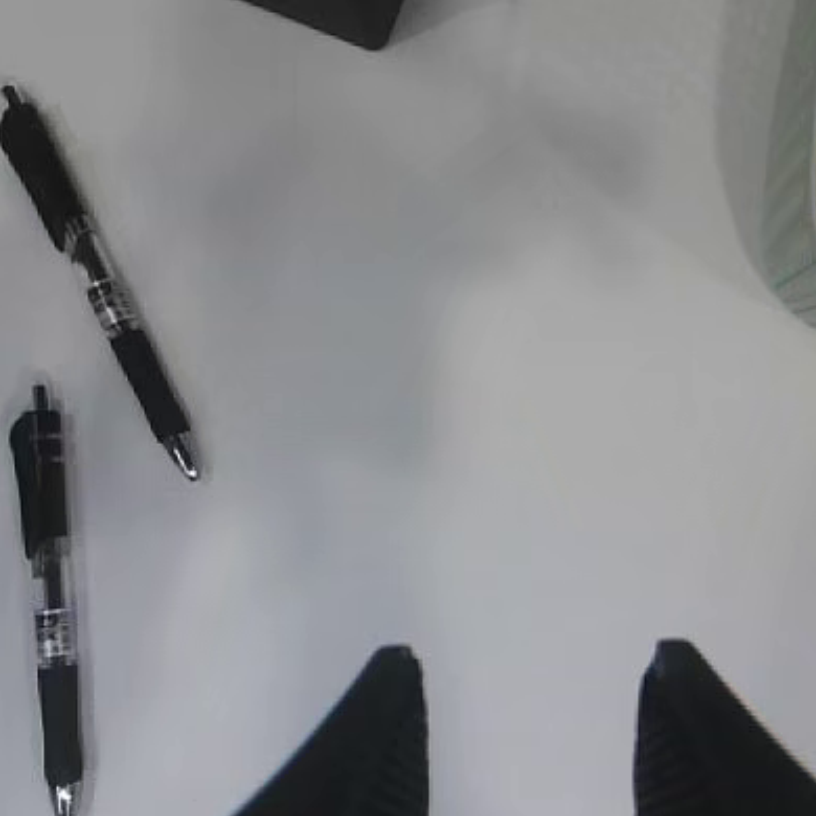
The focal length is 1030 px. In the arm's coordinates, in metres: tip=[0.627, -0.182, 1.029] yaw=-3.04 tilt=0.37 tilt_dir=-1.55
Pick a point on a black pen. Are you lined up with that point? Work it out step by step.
Black pen: at (36, 434)
Where the gripper would land: (493, 494)
Error right in the picture ≈ -0.152 m
Error up in the picture ≈ 0.022 m
Picture right, in the arm's axes = (cos(yaw), sin(yaw)) = (cos(-3.04), sin(-3.04)) = (-0.995, -0.101)
Picture up, in the arm's axes = (-sin(yaw), cos(yaw)) = (0.101, -0.995)
Move = error right × picture right + error up × picture up = -0.152 × (-0.995, -0.101) + 0.022 × (0.101, -0.995) = (0.153, -0.007) m
Target = tip + move = (0.627, -0.182) + (0.153, -0.007) = (0.780, -0.189) m
Length of the move = √(0.153² + (-0.007)²) = 0.153 m
Lined up (within 0.02 m)? 0.153 ≥ 0.02, so no
